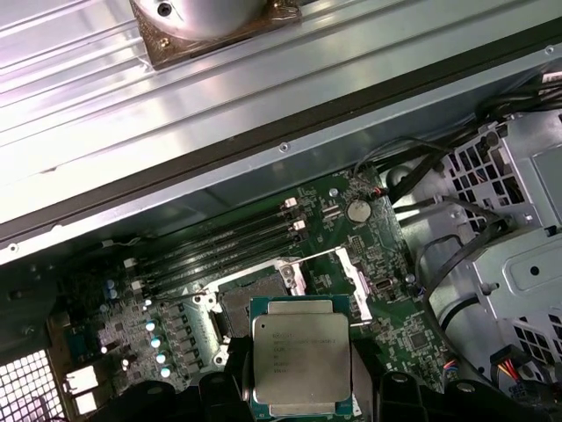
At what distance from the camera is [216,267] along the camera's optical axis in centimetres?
30.8

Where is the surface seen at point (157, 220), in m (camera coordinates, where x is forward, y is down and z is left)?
(0.260, 0.003, 0.092)

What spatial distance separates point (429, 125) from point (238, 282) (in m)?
0.199

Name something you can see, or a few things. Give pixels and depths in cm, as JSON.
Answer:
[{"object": "cpu", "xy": [299, 356], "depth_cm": 14.9}]

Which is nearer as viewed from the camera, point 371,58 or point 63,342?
point 63,342

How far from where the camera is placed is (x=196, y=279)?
30.8cm

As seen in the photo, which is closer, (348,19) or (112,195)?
(112,195)

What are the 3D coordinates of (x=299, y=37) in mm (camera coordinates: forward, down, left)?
(339, -175, -18)

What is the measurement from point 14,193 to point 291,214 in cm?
26.8

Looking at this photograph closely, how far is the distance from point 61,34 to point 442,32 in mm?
380

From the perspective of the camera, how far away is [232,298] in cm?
30.4

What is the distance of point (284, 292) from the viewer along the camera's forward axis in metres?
0.303

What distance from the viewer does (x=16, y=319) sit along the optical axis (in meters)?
0.231

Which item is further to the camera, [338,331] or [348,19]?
[348,19]

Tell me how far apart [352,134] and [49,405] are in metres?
0.290

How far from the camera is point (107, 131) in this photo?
13.29 inches

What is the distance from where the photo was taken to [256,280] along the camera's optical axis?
1.001 ft

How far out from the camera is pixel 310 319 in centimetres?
15.1
